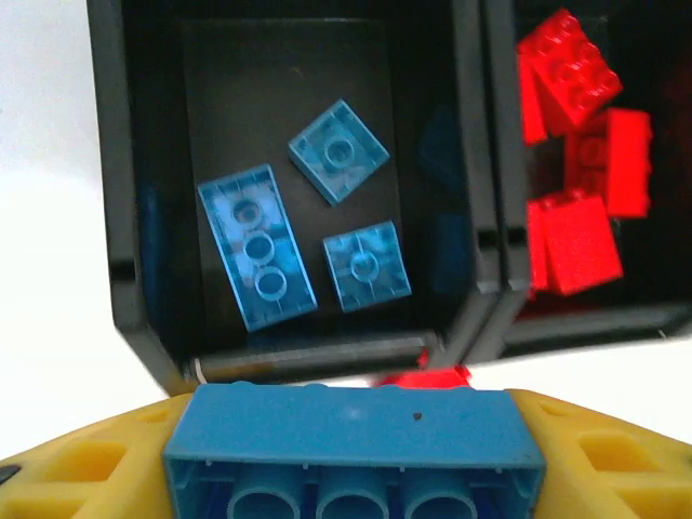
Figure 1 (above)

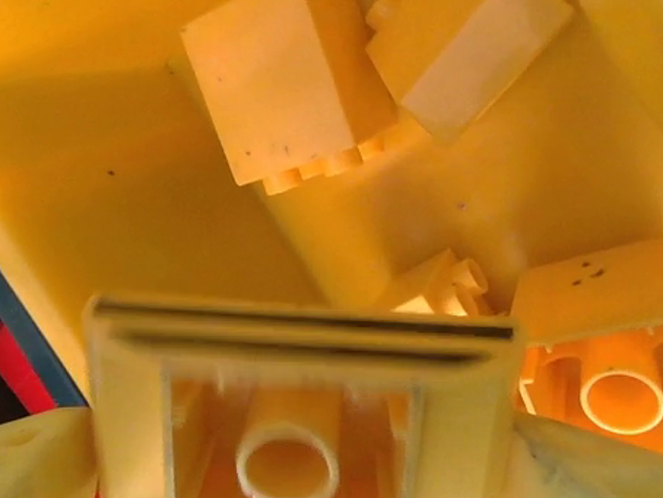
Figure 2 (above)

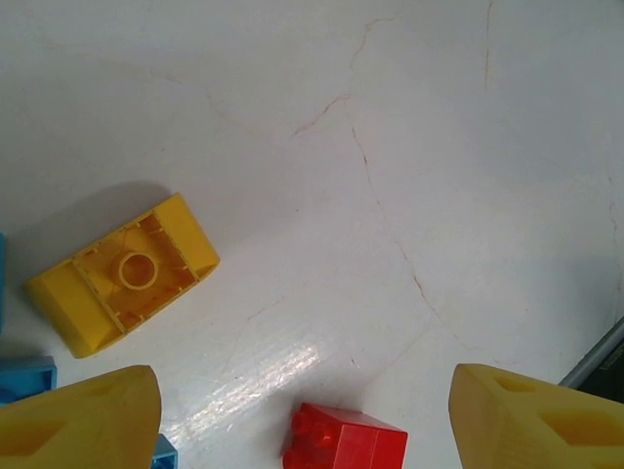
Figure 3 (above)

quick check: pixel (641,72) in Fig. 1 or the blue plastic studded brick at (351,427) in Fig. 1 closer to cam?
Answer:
The blue plastic studded brick at (351,427) in Fig. 1
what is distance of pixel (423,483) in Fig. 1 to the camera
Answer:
~7.3 centimetres
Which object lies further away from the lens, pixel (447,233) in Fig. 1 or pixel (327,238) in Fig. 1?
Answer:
Pixel (327,238) in Fig. 1
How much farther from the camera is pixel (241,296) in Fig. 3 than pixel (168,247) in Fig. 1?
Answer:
4.2 centimetres
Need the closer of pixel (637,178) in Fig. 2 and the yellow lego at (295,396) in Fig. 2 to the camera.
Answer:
The yellow lego at (295,396) in Fig. 2
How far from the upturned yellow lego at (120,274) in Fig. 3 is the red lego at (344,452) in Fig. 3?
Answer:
~11.3 centimetres
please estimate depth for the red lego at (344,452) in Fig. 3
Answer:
~18.3 centimetres
